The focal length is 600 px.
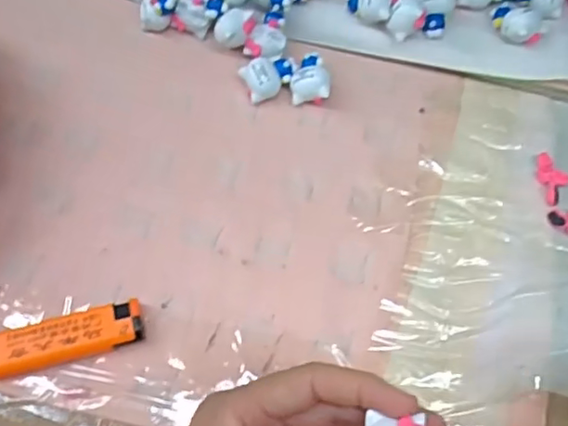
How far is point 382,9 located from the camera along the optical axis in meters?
0.377

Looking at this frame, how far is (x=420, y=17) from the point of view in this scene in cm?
37.2

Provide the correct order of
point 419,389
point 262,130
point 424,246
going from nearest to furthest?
point 419,389
point 424,246
point 262,130

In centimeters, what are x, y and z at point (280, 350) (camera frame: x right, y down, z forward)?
(-0.2, 7.4, 31.9)

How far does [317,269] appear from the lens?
0.339m

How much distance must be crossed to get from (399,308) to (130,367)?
0.486 feet

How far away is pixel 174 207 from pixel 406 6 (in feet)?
0.625

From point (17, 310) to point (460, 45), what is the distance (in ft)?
1.034

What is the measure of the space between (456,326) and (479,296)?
2.3 centimetres

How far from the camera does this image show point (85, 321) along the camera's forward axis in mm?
315

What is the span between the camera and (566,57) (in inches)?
15.01

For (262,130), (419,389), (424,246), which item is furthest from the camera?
(262,130)

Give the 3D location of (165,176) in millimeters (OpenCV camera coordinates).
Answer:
(-73, -22, 366)

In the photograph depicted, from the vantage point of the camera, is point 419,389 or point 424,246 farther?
point 424,246

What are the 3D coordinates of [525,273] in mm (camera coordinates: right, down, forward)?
(137, 34, 336)

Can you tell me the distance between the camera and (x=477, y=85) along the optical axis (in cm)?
39.2

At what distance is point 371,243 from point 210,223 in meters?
0.095

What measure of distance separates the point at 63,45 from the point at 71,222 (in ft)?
0.456

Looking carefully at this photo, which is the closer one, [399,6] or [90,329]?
[90,329]

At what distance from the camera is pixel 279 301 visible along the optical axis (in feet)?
1.089

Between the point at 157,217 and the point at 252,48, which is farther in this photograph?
the point at 252,48

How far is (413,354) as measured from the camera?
1.041 feet

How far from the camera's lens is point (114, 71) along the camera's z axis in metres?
0.405
